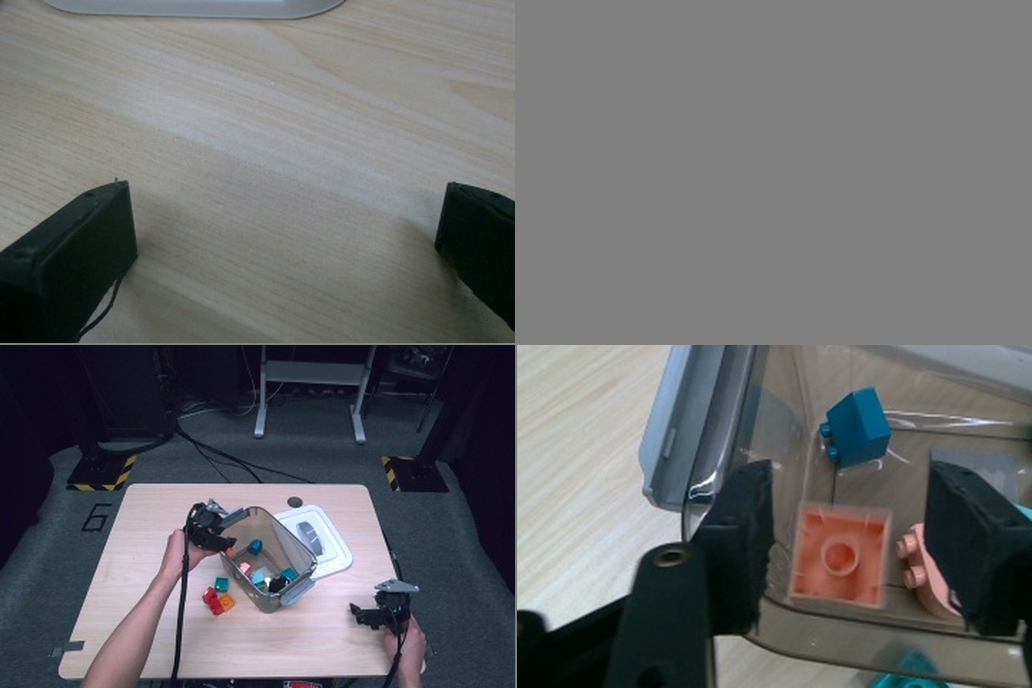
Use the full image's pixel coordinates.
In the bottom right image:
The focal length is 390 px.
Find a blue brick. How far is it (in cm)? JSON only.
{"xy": [859, 426], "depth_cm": 21.5}
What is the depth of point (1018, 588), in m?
0.074
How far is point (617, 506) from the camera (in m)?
0.241
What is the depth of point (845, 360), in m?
0.277
